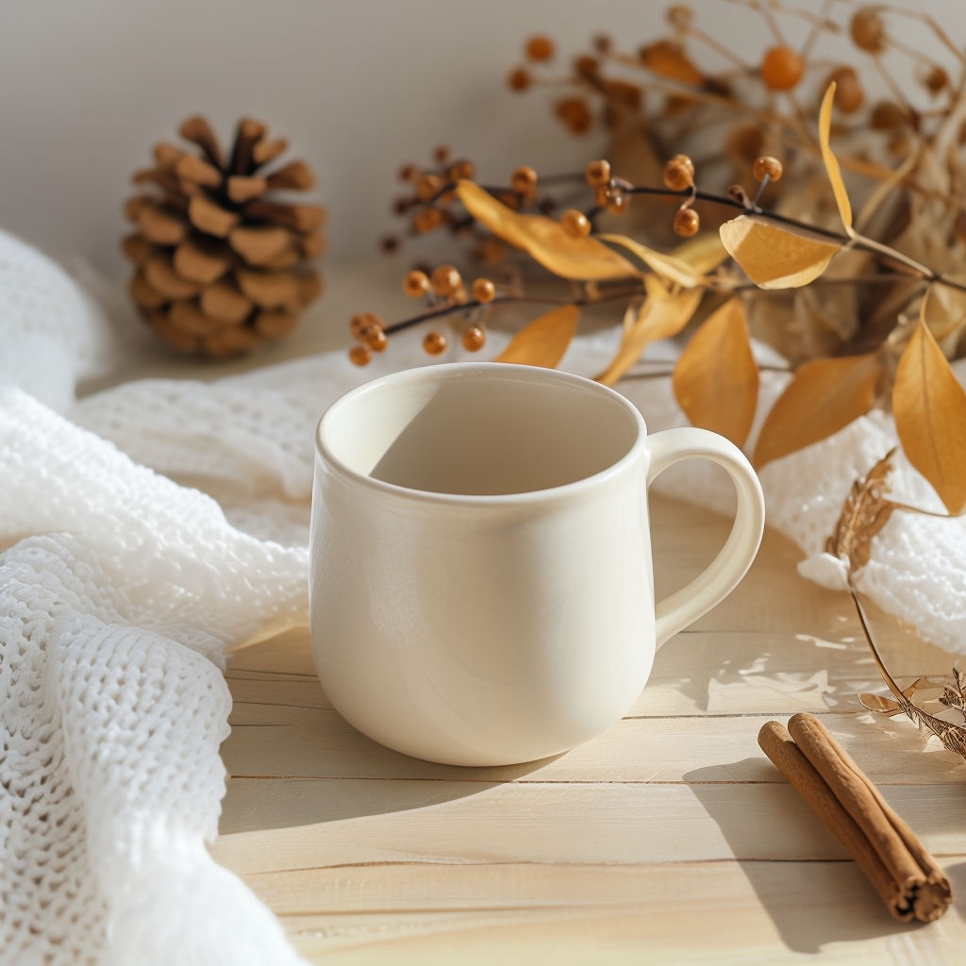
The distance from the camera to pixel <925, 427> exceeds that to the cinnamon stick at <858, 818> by 0.091m.
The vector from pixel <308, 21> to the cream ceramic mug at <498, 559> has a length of 0.407m.
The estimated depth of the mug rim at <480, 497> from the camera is 0.422m.
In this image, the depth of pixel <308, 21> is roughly 0.766m.
